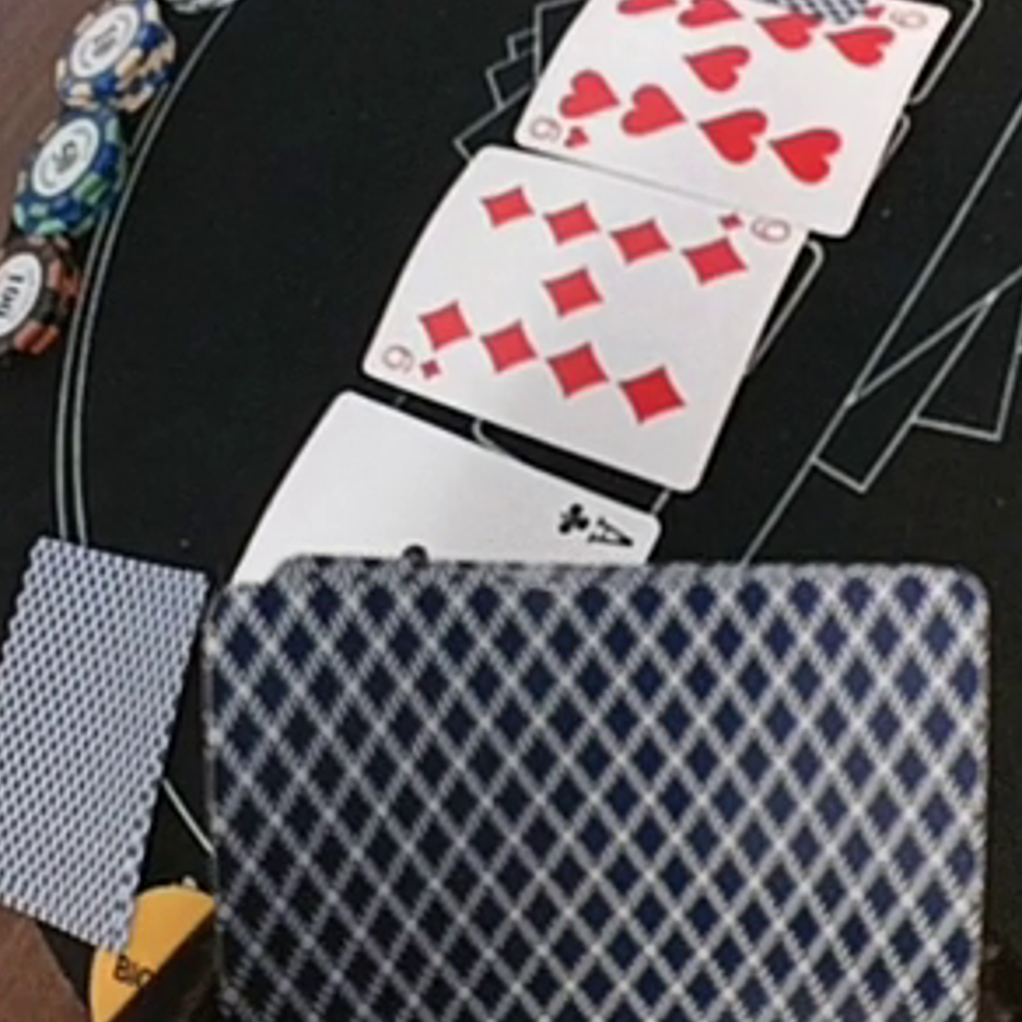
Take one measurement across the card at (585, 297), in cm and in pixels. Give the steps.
True span ≈ 5.9 cm
Edges: (534, 435), (628, 182)
Span in the image = sqrt((628 - 534)^2 + (435 - 182)^2) = 270 px
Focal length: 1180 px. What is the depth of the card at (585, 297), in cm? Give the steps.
Depth = focal length * true span / span in the image = 1180 * 5.9 / 270 = 25.8 cm
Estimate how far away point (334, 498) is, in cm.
24.7
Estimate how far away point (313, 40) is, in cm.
32.0
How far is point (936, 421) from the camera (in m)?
0.206
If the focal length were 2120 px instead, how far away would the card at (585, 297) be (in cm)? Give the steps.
Depth = focal length * true span / span in the image = 2120 * 5.9 / 270 = 46.3 cm
